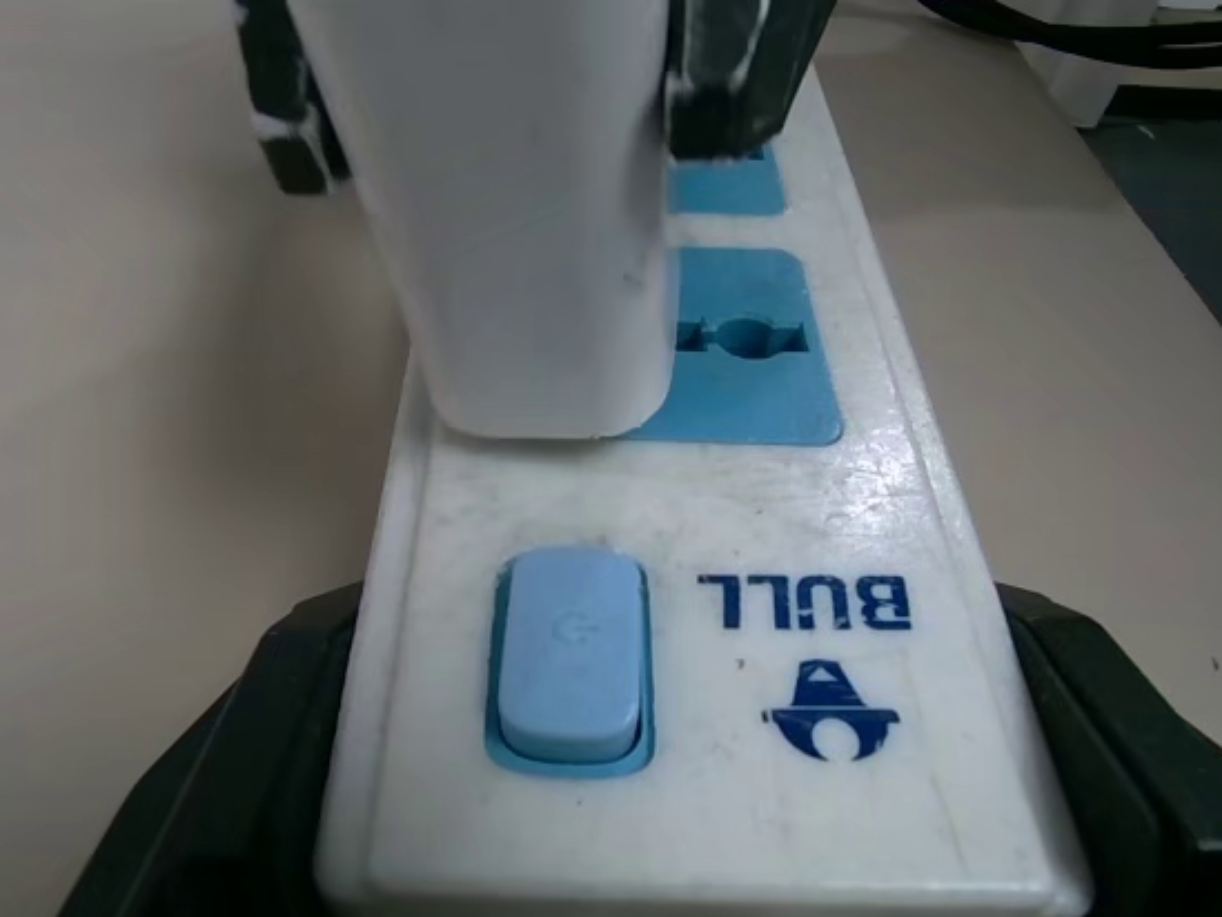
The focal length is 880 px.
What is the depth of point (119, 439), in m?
0.122
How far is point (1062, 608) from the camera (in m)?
0.079
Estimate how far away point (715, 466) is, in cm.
8.6
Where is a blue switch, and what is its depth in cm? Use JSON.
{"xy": [570, 659], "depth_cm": 6.9}
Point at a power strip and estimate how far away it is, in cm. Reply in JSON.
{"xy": [704, 671], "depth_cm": 7.2}
